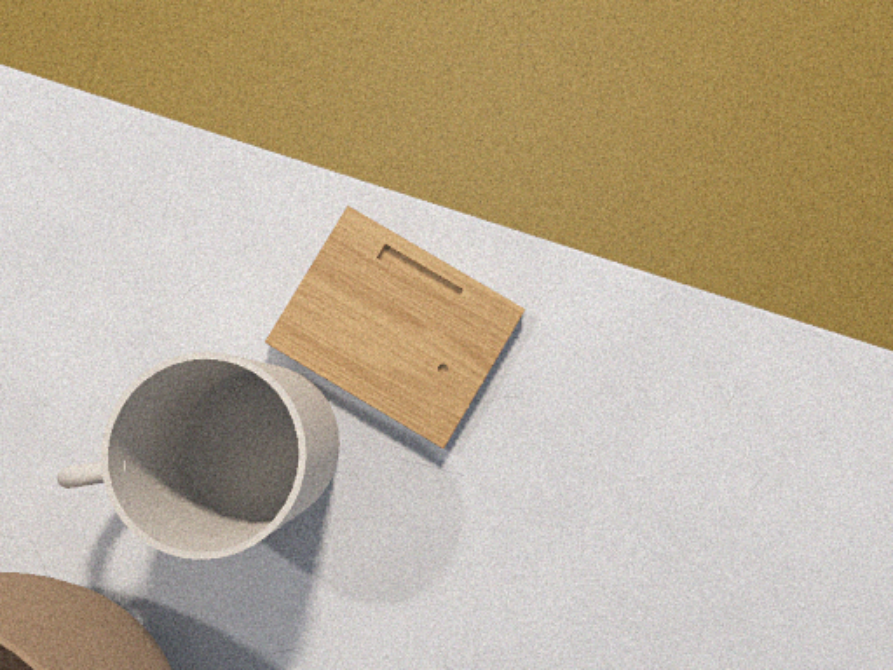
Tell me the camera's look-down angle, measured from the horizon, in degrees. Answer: 85°
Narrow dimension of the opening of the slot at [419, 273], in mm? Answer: 9mm
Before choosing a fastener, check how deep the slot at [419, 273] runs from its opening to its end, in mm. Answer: 4mm
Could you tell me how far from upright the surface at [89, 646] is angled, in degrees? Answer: 3°
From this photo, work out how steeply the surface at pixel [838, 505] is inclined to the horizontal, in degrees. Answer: 0°
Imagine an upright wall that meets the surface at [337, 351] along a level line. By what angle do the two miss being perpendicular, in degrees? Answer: 0°
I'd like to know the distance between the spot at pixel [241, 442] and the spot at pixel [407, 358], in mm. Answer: 101mm
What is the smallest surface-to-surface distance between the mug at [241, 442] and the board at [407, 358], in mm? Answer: 6mm
